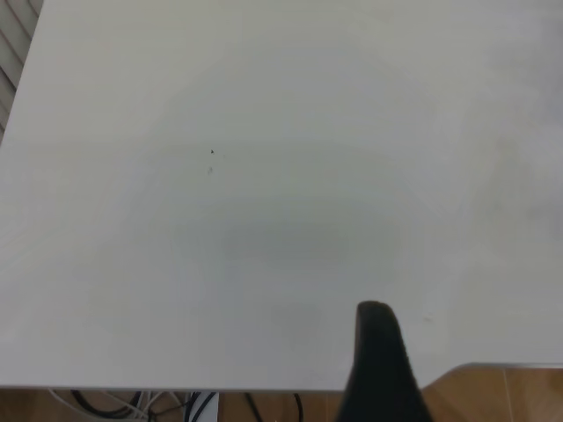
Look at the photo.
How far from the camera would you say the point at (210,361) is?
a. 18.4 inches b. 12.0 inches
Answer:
a. 18.4 inches
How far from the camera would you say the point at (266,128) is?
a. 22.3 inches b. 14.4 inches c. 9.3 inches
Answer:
a. 22.3 inches
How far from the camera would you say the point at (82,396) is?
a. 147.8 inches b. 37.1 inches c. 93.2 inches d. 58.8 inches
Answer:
d. 58.8 inches
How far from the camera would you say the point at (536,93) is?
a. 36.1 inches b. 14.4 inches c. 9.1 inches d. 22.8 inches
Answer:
d. 22.8 inches
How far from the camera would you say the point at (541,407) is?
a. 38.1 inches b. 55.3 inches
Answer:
b. 55.3 inches
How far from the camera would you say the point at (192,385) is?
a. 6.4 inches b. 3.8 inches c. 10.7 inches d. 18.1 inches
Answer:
d. 18.1 inches
